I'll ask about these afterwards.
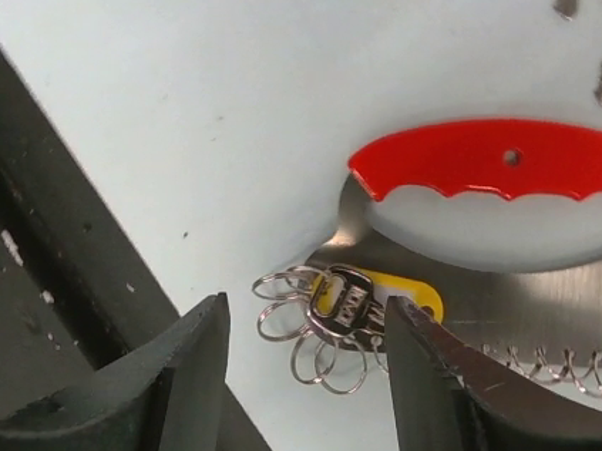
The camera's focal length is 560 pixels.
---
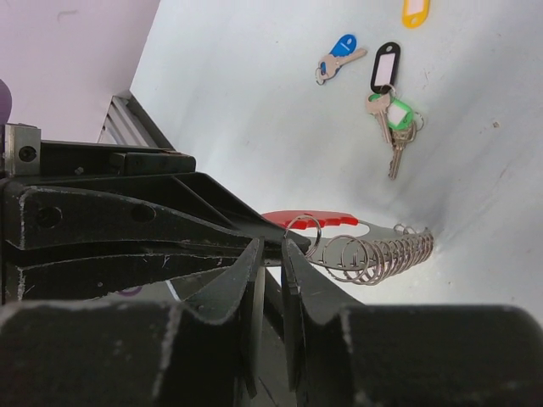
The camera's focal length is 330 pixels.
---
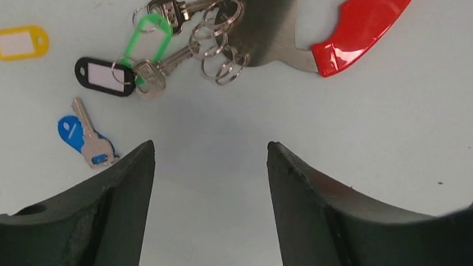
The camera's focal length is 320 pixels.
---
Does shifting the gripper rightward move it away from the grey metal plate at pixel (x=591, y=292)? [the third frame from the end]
Nope
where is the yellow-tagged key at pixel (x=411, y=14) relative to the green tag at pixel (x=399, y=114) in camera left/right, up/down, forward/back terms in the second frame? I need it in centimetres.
Right by 1.1 cm, up by 8.6 cm, back by 0.3 cm
